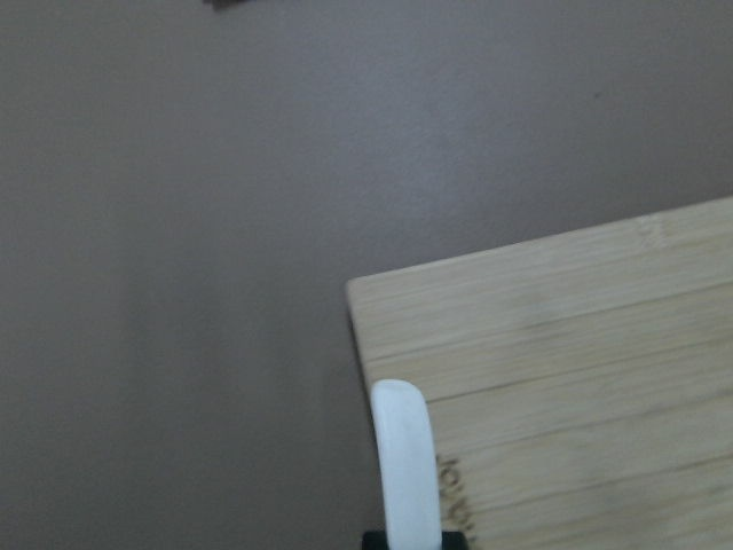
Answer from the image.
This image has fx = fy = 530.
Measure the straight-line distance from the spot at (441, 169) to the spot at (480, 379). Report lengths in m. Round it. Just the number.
0.12

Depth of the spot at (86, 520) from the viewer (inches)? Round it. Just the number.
9

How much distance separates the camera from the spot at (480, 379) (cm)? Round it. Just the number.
23

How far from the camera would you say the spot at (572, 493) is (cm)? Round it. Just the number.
21

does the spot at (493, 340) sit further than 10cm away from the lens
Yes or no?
Yes

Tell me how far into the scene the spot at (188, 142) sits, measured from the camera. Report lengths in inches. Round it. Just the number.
12

